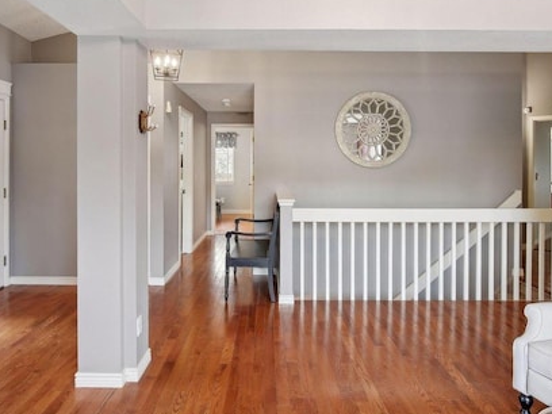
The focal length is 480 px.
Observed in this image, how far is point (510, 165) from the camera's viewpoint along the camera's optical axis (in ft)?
17.6

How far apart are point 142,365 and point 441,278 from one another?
305 centimetres

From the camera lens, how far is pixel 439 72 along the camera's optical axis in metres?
5.31

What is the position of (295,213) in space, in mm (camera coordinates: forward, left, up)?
(4504, -182, -53)

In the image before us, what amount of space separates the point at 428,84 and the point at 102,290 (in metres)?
4.16

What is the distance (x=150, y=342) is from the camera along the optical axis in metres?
3.52

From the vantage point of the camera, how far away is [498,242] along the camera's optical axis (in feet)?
18.0

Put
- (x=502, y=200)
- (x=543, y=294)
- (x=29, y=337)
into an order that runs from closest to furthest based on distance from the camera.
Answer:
(x=29, y=337)
(x=543, y=294)
(x=502, y=200)

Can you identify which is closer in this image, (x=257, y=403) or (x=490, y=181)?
(x=257, y=403)

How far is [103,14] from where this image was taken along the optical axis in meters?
2.36

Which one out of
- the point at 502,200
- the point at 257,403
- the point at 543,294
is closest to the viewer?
the point at 257,403

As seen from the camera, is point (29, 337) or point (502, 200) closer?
point (29, 337)

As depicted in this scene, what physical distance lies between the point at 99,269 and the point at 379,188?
349 cm

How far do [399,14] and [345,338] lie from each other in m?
2.27

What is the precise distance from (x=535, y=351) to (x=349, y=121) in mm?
3455

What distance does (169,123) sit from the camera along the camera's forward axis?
5.61m

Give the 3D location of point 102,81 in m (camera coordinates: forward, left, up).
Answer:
(2.66, 0.99, 0.71)

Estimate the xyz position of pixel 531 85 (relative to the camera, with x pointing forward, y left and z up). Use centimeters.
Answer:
(708, -376, 180)

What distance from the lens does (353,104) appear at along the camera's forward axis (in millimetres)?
5332

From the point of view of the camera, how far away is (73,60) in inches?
205

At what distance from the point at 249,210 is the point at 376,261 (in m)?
8.39

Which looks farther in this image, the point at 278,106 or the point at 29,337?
the point at 278,106

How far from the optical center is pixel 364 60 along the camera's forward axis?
531 centimetres
